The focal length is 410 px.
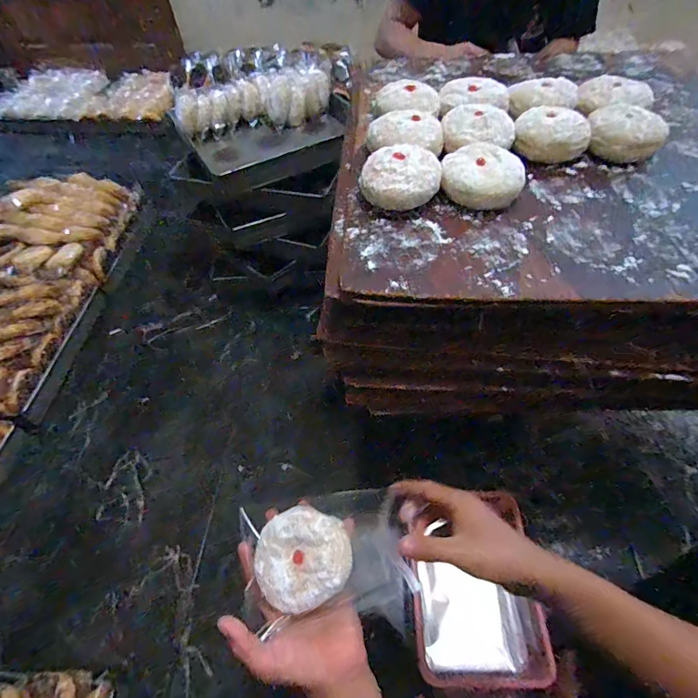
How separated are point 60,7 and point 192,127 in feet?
4.93

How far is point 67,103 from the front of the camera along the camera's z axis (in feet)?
5.86

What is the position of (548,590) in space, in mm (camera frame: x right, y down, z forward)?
(162, 196, 329)

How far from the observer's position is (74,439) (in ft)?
3.06

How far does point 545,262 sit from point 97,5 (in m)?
2.41

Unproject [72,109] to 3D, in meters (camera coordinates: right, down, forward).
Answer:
(-1.212, -1.053, 1.779)

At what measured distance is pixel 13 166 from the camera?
160.0 cm

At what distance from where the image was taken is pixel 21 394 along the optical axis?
0.91 m

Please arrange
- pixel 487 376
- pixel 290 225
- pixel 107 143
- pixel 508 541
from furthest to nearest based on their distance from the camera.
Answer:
pixel 107 143, pixel 290 225, pixel 487 376, pixel 508 541

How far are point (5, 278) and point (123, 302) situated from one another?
25.7 cm

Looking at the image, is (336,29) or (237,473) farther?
(336,29)

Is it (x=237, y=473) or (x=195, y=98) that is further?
(x=195, y=98)

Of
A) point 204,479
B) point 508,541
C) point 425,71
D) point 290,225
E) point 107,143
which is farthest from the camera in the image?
point 107,143

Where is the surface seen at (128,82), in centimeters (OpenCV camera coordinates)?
(-104.5, -126.1, 192.1)

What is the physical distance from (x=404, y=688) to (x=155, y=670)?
1.352 ft

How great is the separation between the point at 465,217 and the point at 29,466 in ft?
3.33

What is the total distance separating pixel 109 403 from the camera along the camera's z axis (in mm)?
1000

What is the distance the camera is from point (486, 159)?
44.6 cm

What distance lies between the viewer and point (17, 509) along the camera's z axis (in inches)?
32.44

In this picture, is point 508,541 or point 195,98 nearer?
point 508,541

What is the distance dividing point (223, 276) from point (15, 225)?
2.101 feet

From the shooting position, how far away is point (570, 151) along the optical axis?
0.47 m

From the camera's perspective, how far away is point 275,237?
104.1 cm
